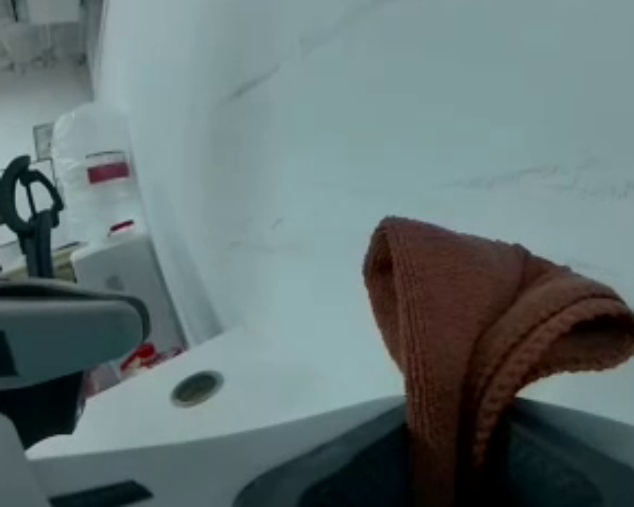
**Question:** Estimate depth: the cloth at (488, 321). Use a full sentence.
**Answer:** In this image, the depth of the cloth at (488, 321) is roughly 84mm.

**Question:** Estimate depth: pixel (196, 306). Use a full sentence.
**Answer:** In this image, the depth of pixel (196, 306) is roughly 895mm.

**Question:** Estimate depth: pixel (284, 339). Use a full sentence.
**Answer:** In this image, the depth of pixel (284, 339) is roughly 425mm.

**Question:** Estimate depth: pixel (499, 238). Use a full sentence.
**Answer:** In this image, the depth of pixel (499, 238) is roughly 141mm.

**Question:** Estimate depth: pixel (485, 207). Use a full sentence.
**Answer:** In this image, the depth of pixel (485, 207) is roughly 142mm.

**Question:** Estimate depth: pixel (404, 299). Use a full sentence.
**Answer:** In this image, the depth of pixel (404, 299) is roughly 95mm.

